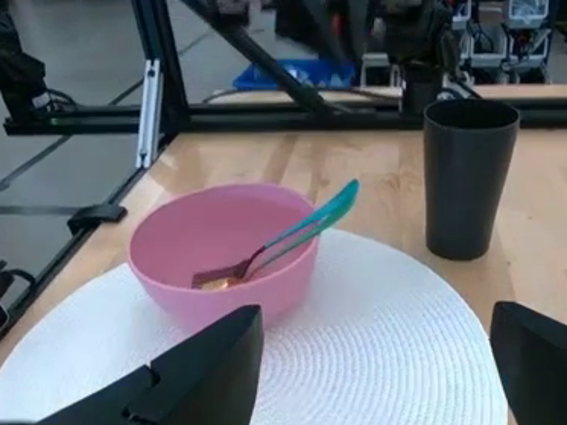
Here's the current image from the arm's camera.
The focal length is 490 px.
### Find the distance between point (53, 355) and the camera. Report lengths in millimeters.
386 mm.

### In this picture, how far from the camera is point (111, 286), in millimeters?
451 mm.

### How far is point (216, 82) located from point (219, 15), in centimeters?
288.9 cm.

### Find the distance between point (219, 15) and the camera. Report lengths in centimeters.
40.8 cm.

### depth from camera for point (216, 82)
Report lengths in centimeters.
319.8 cm.

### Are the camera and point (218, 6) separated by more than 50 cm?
No.

